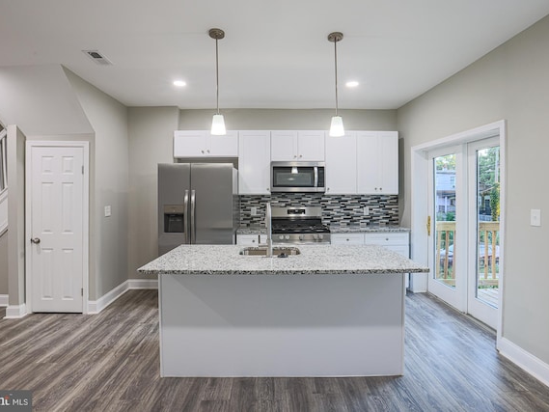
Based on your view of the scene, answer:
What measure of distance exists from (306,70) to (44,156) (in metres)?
3.14

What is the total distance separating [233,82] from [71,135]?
200 cm

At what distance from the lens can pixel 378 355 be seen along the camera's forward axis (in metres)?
2.22

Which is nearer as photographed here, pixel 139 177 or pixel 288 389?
pixel 288 389

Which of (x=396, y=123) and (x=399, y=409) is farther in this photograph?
(x=396, y=123)

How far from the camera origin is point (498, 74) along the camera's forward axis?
2621 mm

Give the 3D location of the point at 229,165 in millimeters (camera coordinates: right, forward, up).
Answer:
(-570, 3759, 508)

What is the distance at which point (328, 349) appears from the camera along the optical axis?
2.21 m

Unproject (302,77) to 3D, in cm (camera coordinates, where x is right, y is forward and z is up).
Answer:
(31, 331, 142)

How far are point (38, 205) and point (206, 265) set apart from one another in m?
2.78

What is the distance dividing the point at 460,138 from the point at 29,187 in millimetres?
4843

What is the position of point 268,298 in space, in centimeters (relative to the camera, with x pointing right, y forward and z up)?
(-4, 221, -68)

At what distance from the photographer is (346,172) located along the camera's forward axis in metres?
4.28

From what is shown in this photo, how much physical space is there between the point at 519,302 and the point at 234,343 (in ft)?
7.50

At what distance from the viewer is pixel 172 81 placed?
11.1 feet

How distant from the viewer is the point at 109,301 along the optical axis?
3815 millimetres

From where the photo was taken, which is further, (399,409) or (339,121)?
(339,121)

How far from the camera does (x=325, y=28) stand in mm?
2343

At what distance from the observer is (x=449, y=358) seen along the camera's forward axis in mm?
2483

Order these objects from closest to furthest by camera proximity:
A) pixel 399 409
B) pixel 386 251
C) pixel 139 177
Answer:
1. pixel 399 409
2. pixel 386 251
3. pixel 139 177

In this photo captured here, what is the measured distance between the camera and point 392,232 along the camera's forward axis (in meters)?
4.08

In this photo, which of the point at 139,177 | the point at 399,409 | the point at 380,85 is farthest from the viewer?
the point at 139,177

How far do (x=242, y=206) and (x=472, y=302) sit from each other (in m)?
3.12
